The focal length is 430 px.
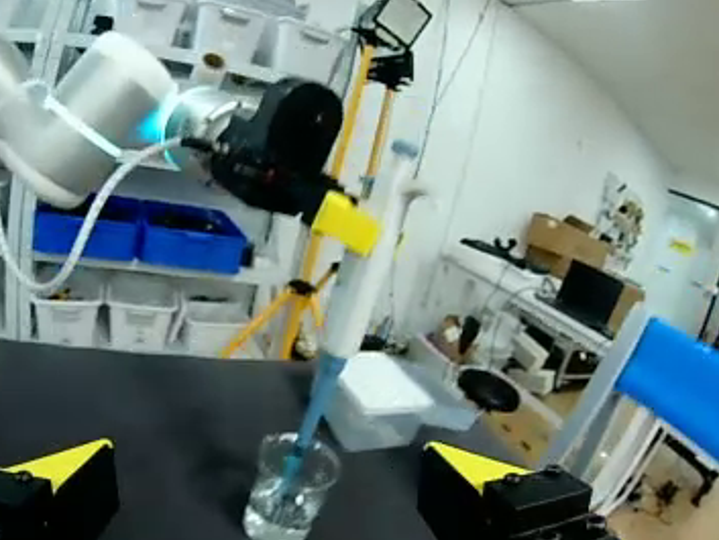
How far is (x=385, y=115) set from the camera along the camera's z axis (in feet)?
6.409

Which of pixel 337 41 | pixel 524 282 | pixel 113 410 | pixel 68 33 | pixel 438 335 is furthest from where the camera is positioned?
pixel 438 335

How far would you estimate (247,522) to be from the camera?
0.304 metres

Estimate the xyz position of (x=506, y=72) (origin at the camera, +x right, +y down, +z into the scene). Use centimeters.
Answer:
(112.7, -142.7, 279.4)

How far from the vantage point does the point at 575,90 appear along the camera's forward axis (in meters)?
3.220

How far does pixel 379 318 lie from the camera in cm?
288.9

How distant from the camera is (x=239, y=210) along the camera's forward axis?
7.197 ft

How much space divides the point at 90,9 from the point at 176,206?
112.5 cm

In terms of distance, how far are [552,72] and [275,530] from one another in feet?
12.154

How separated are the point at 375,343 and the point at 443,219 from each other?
94.3cm

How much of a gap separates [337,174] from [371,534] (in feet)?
4.922

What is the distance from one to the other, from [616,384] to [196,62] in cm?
159.8

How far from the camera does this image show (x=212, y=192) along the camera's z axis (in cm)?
210.3

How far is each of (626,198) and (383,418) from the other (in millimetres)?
4695

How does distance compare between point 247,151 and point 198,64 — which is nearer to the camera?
point 247,151

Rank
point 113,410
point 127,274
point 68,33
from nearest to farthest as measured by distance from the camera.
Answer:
point 113,410, point 68,33, point 127,274

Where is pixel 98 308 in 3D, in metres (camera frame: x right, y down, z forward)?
(-1.126, 0.159, 1.622)

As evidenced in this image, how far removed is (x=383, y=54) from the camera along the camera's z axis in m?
1.866

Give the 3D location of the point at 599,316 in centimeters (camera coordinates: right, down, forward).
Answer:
(122.2, 20.6, 191.2)

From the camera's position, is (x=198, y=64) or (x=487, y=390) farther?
(x=487, y=390)

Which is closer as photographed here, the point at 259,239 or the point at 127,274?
the point at 127,274

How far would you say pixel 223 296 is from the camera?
7.169 ft

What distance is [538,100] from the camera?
3029 millimetres
